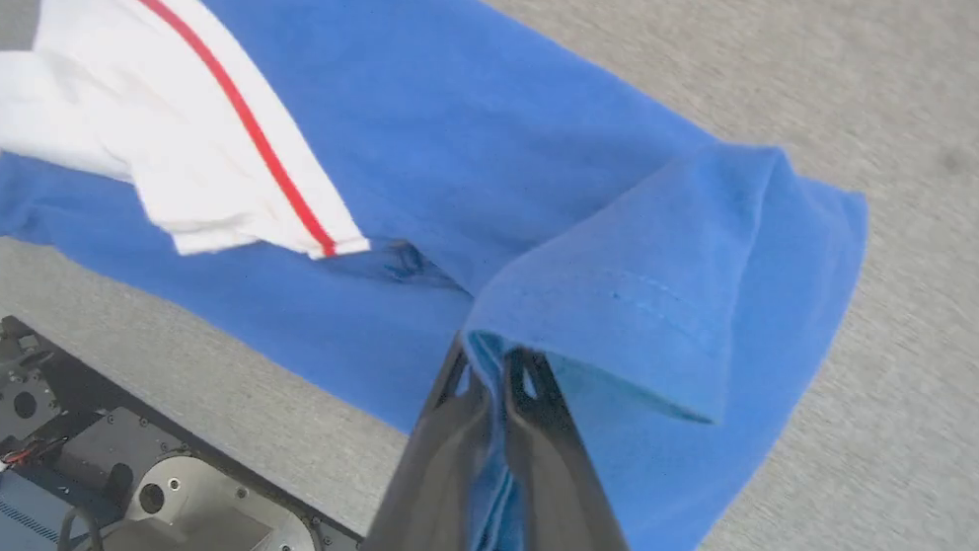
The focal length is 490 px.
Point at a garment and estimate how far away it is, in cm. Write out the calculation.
Location: (483, 249)
Edge pixels: (314, 382), (505, 19)
Size in the image = sqrt((505 - 314)^2 + (382 - 19)^2) = 410 px
True size: about 15.5 cm
Distance from the camera = focal length * true size / size in the image = 490 * 15.5 / 410 = 18.5 cm
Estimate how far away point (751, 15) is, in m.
0.165
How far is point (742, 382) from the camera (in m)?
0.159
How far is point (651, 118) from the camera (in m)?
0.166
